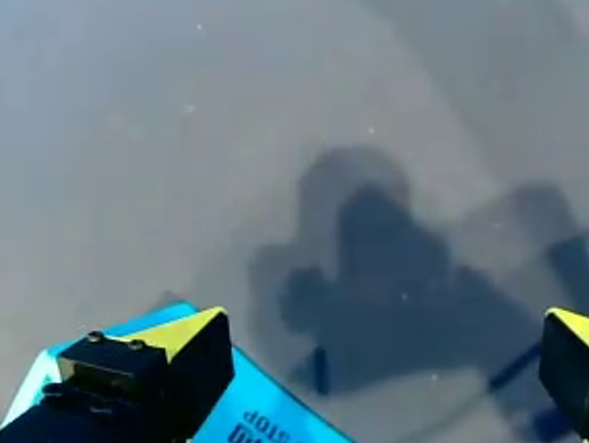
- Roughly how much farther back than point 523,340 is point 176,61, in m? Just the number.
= 0.046
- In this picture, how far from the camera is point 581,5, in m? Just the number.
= 0.239
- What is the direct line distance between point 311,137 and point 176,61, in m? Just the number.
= 0.118
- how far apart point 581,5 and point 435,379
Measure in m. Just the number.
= 0.289
